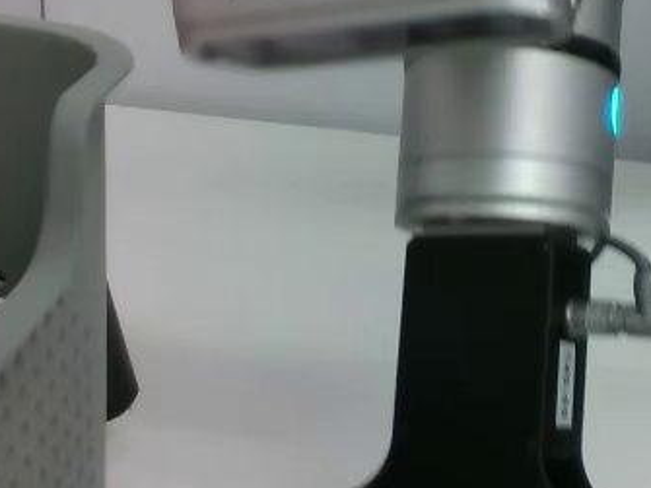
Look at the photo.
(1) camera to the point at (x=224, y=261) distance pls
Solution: 25.9 in
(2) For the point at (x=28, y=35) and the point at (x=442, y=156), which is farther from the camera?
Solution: the point at (x=28, y=35)
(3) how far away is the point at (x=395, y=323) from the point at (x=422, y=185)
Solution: 13.2 in
